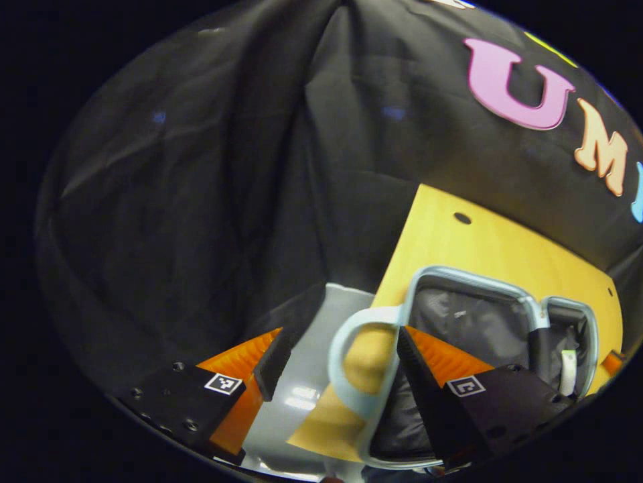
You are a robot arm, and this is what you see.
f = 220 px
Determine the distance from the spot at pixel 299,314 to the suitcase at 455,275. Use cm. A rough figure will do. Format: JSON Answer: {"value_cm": 74}
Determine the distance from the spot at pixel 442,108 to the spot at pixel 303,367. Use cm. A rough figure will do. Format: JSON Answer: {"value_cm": 110}
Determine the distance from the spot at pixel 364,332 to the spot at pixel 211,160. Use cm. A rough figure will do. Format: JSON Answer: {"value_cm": 42}
